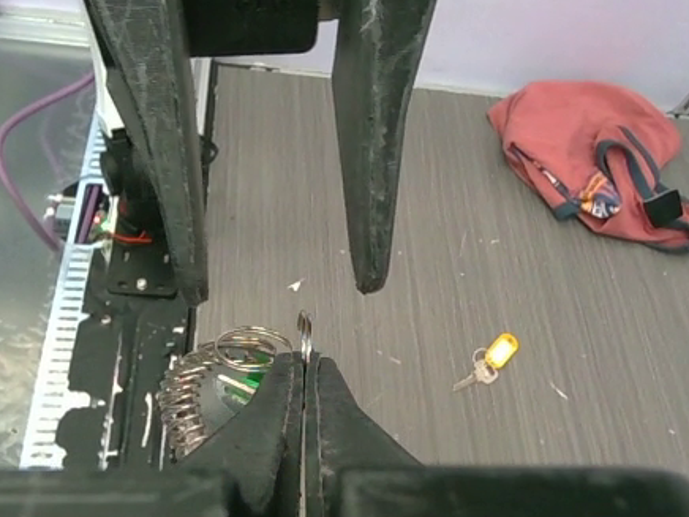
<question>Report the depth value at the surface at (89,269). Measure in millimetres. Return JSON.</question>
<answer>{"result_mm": 605}</answer>
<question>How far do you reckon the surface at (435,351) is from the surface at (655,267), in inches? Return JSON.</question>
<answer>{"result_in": 12.3}</answer>
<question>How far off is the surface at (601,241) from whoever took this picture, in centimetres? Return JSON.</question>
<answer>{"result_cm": 75.9}</answer>
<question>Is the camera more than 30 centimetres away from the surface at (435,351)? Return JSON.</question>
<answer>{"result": true}</answer>
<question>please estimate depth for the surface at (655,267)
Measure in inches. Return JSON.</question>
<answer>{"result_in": 29.6}</answer>
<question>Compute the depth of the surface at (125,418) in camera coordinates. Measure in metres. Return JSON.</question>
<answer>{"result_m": 0.536}</answer>
